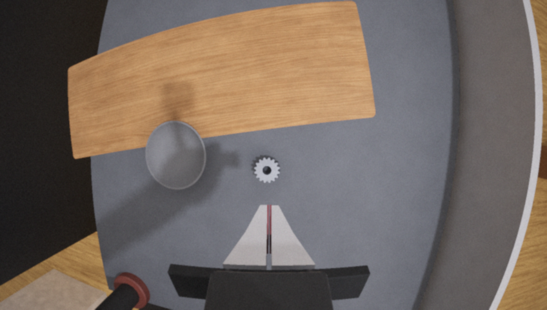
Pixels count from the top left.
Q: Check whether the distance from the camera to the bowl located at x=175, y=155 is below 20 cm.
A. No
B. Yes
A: A
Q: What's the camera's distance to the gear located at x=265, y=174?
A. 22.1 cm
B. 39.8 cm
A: B
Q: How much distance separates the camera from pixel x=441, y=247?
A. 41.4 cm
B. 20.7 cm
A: A
